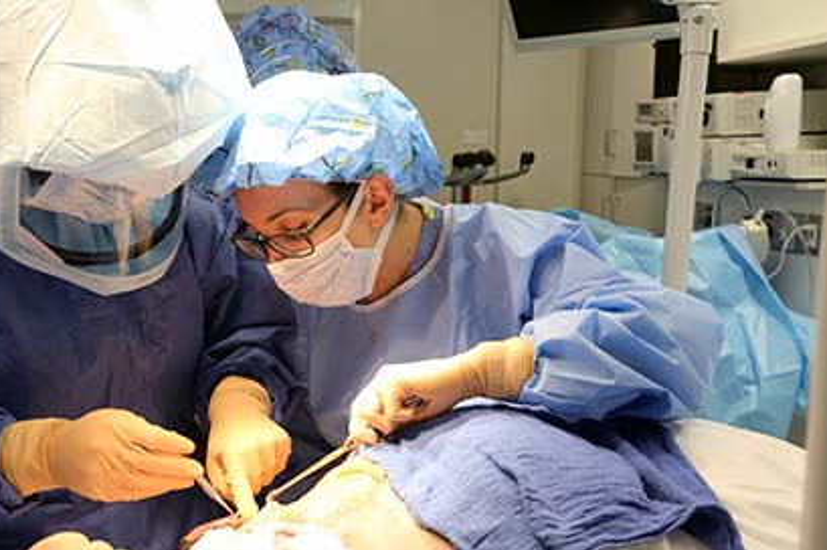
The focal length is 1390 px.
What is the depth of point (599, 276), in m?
1.765
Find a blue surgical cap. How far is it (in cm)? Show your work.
Location: (332, 134)
Opposite edges: (243, 130), (429, 140)
Size in pixels = √((429 - 243)² + (140 - 130)²) = 186 px
Physical size ≈ 23.4 cm
Depth = focal length · physical size / size in pixels = 1390 · 23.4 / 186 = 174.9 cm
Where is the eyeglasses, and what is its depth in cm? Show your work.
Location: (290, 237)
Opposite edges: (241, 251), (356, 191)
Size in pixels = √((356 - 241)² + (251 - 191)²) = 130 px
Physical size ≈ 16.8 cm
Depth = focal length · physical size / size in pixels = 1390 · 16.8 / 130 = 179.6 cm
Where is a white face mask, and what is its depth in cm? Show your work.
Location: (334, 265)
Opposite edges: (290, 296), (397, 213)
Size in pixels = √((397 - 290)² + (296 - 213)²) = 135 px
Physical size ≈ 17.9 cm
Depth = focal length · physical size / size in pixels = 1390 · 17.9 / 135 = 184.3 cm
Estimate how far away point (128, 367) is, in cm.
181.8
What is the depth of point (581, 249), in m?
1.799
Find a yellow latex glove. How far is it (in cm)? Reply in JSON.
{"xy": [96, 455], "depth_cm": 163.6}
